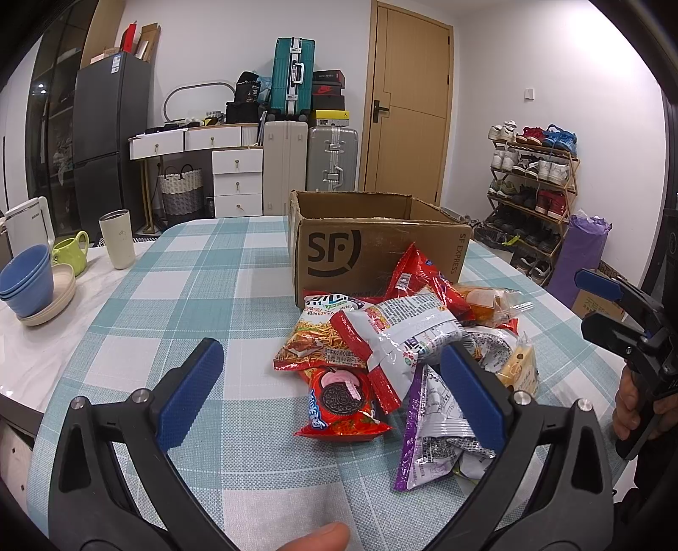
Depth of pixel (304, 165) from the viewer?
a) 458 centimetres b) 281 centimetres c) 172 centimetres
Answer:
c
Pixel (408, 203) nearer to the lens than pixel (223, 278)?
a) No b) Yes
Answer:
a
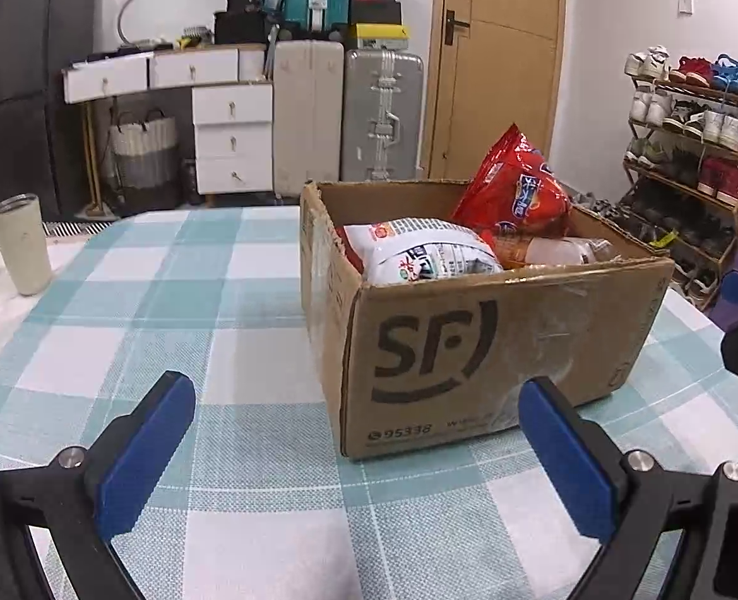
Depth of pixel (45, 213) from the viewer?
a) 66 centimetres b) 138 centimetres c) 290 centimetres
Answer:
b
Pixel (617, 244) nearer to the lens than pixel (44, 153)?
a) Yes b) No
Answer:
a
